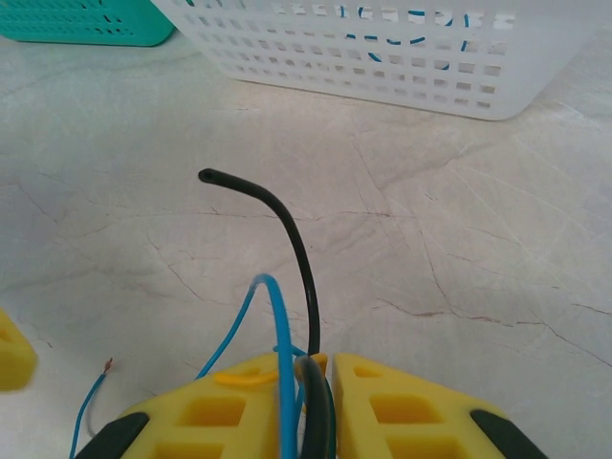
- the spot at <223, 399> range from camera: 7.0 cm.
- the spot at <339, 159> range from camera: 21.6 cm.
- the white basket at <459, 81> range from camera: 18.5 cm.
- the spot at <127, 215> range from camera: 23.2 cm.
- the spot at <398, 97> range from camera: 20.9 cm.
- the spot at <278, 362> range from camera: 8.2 cm.
